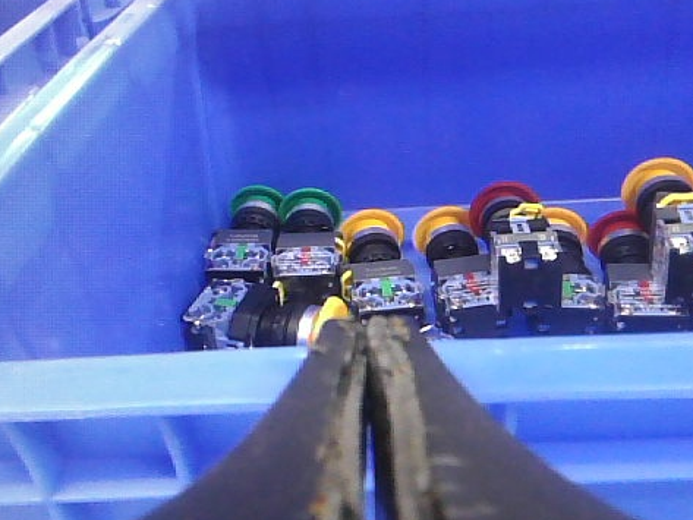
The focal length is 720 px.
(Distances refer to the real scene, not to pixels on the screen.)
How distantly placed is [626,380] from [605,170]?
1.085 feet

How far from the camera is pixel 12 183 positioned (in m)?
0.217

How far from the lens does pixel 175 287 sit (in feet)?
1.156

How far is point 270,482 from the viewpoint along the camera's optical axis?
71 mm

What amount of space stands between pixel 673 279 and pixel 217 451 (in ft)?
0.830

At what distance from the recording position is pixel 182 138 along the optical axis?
0.376 metres

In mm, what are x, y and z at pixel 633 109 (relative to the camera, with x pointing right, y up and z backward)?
(169, 89, -418)

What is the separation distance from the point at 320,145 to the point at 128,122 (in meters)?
0.151

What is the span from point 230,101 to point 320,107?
0.052 meters

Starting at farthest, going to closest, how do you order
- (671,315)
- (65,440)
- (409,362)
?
1. (671,315)
2. (65,440)
3. (409,362)

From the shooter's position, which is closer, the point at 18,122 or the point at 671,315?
the point at 18,122

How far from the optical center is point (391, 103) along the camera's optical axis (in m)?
0.420

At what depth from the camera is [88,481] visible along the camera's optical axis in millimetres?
160

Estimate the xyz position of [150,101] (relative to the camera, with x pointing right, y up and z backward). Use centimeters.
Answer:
(-9.1, 7.4, -33.4)

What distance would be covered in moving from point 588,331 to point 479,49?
166 millimetres

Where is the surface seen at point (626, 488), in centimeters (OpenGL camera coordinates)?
(6.2, -5.0, -16.4)

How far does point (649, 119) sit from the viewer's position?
0.421m

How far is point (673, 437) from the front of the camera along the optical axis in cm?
15.6

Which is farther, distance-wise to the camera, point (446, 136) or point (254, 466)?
point (446, 136)

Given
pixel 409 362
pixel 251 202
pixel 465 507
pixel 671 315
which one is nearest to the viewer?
pixel 465 507

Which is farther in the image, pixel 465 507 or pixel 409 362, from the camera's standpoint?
pixel 409 362

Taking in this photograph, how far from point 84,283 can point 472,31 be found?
0.251m

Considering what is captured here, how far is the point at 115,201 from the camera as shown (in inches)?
11.42
